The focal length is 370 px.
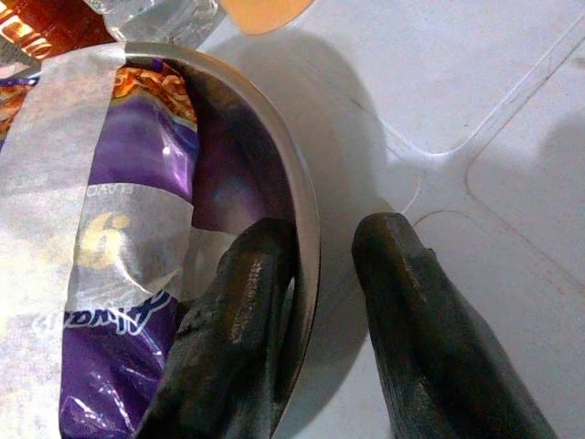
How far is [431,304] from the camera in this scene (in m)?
0.06

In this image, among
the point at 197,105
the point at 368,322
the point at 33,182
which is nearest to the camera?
the point at 368,322

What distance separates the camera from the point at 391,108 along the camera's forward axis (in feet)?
0.41

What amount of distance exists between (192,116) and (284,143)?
0.04m

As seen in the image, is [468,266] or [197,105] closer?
[468,266]

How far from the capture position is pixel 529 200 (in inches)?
3.77

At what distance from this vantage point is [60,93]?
5.65 inches

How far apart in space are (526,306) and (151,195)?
0.333ft

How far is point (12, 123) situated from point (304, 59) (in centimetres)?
11.6

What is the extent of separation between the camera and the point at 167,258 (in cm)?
10.6

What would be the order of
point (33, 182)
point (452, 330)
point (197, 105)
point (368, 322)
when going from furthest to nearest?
1. point (197, 105)
2. point (33, 182)
3. point (368, 322)
4. point (452, 330)

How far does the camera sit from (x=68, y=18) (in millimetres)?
218

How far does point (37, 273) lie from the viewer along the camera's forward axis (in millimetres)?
98

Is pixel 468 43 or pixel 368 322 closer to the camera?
pixel 368 322

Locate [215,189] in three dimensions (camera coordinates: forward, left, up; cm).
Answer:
(14.0, 2.9, 1.0)

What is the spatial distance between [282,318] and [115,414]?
1.76 inches

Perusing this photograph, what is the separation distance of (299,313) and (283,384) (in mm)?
15

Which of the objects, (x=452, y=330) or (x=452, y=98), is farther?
(x=452, y=98)

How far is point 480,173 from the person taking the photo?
103 millimetres

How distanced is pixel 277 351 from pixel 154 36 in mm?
181

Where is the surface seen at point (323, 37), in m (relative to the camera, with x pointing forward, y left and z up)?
(0.152, -0.012, 0.074)

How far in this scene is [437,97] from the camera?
11.8 cm

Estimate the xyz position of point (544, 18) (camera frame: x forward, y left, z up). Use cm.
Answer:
(11.0, -7.4, 5.9)
